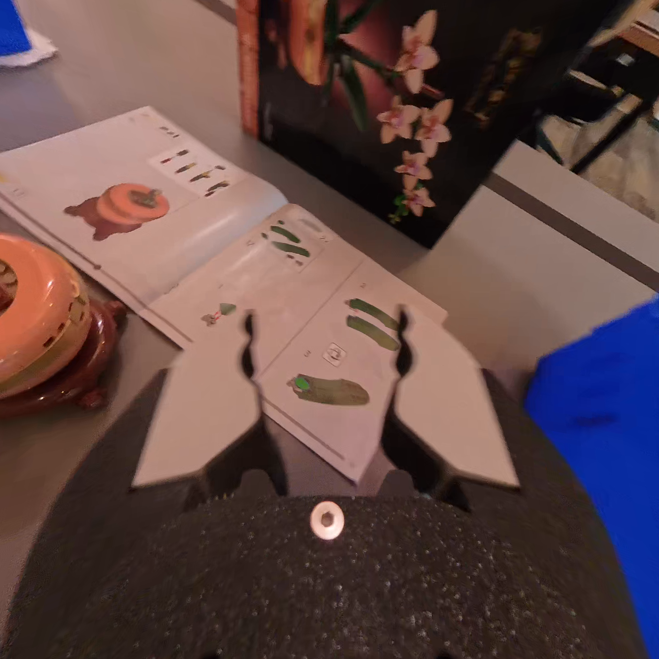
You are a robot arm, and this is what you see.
Question: What's the camera's distance to the point at <550, 176> in mm? Leave out the unit.
Answer: 442

Question: Tell which is farther away: the point at <552, 228> or the point at <460, 328>.
Answer: point at <552, 228>

Question: Of the point at <64, 175> and the point at <510, 469>, which sits deeper in the scene?
Answer: point at <64, 175>

Question: I'd like the distance from the camera to the point at <544, 462>. I need it in mm. Leave out the unit.
Answer: 63

Question: How far does the point at <460, 328> sit from the point at <510, 469> in mm? Leave out the unit.
Answer: 219

Question: Estimate how far from the lens the point at <409, 395> is. I need it in mm. Leave out the unit.
Answer: 79

Question: Between the point at <409, 395> and the point at <64, 175>, how far is it in mm? Leave out the unit.
Answer: 336

